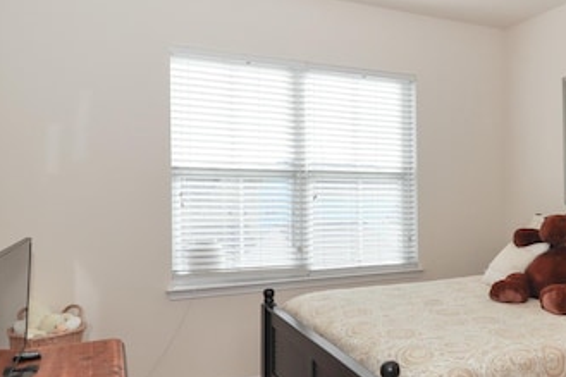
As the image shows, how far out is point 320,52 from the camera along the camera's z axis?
12.3 ft

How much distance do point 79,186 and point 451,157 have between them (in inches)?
103

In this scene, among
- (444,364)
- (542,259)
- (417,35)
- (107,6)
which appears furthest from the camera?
(417,35)

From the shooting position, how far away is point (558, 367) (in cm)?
184

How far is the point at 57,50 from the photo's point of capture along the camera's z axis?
3313 millimetres

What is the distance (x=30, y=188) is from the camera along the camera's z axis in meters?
3.26

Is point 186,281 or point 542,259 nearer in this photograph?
point 542,259

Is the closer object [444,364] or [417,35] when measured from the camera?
[444,364]

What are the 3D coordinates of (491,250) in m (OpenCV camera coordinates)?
(1.74, 0.52, 4.18)

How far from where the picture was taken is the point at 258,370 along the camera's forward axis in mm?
3604

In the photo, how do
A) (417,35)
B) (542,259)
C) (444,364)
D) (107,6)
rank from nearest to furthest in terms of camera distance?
(444,364) → (542,259) → (107,6) → (417,35)

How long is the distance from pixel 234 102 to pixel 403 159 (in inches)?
52.1

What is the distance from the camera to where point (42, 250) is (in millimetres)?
3265

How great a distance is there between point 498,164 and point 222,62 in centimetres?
234

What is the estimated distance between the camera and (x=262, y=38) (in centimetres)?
365

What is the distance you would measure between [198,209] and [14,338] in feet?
5.29

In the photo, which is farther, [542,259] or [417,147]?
[417,147]

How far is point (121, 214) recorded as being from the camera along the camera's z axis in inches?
133

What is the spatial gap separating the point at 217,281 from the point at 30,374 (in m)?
1.56

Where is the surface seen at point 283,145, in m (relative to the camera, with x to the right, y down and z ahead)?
(0.02, -0.29, 3.69)

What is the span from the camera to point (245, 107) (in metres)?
3.62

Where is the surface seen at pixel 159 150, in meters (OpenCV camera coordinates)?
(-0.73, -0.23, 3.45)

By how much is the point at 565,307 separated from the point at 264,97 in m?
2.30
